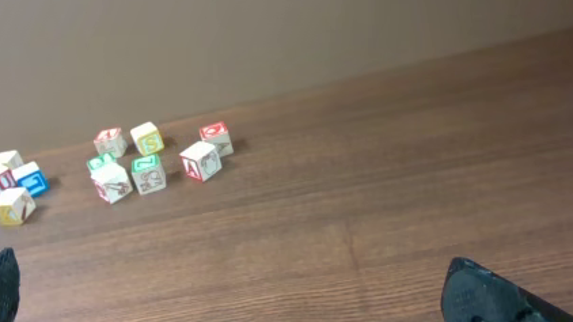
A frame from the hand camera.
Which way should I jog the tool to line it up with the green-faced wooden cube at [148, 174], left or right? Use a full sentence. Relative to my fingers, the green-faced wooden cube at [148, 174] is on my left.
How far forward until the jaws are level with the green-faced wooden cube at [148, 174]? Use a full sentence. The approach depth from the fingertips to the green-faced wooden cube at [148, 174] is about 0.333 m.
